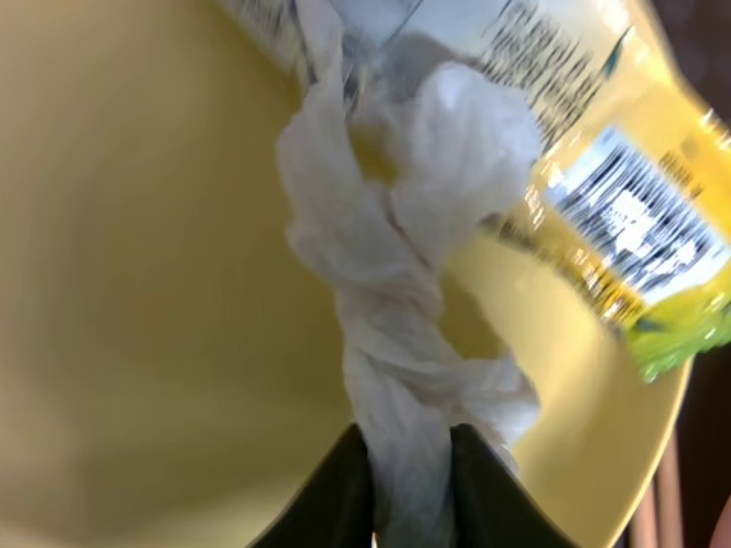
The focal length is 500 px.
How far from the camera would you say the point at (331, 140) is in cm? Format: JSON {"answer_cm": 8.5}
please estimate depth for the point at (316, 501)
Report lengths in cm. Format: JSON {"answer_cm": 6.7}
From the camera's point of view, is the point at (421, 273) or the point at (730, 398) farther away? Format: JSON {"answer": "point at (730, 398)"}
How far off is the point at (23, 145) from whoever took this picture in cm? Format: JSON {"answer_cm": 9.7}
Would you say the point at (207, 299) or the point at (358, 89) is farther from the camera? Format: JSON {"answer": "point at (207, 299)"}
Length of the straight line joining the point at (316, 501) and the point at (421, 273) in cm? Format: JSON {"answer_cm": 4.0}
